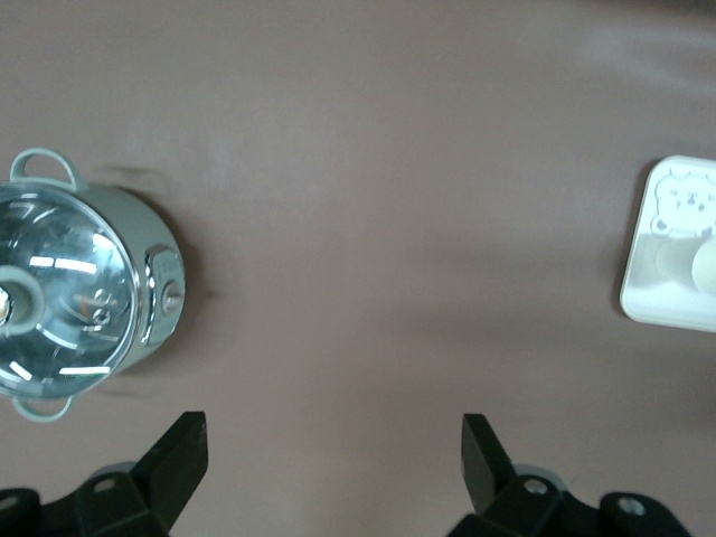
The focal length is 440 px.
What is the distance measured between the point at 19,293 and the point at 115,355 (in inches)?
4.39

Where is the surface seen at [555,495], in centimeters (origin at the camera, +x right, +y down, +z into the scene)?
(4.7, 5.3, 10.3)

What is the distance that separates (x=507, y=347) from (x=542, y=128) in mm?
300

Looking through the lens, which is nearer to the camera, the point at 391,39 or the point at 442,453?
the point at 391,39

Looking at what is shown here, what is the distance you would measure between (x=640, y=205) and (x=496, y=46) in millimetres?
285

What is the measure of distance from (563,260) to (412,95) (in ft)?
0.987

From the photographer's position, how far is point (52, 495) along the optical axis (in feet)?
2.143

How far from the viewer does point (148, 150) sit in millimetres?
576

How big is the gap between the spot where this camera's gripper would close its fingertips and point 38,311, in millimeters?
431

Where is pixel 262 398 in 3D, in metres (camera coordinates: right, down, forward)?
(-0.144, 0.181, 0.626)

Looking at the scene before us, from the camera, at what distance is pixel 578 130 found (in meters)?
0.566

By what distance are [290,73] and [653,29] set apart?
467mm

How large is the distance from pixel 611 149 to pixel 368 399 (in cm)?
47.5

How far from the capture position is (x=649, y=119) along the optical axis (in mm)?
563

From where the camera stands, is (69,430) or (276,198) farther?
(69,430)

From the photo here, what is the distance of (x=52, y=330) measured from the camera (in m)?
0.542

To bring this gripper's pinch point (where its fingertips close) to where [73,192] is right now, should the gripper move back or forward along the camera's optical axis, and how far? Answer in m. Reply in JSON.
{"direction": "forward", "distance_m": 0.297}

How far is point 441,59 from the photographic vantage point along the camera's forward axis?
0.556 m

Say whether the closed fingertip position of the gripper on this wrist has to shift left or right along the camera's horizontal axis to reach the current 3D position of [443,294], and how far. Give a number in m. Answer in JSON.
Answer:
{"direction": "right", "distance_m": 0.124}

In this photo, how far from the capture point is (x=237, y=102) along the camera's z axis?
22.28 inches

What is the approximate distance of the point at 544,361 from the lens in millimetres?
613

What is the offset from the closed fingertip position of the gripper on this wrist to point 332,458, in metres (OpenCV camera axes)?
(-0.032, 0.211, 0.474)

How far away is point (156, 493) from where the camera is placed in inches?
4.59

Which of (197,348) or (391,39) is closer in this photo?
(391,39)

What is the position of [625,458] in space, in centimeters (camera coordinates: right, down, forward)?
(38.9, 27.2, 63.2)
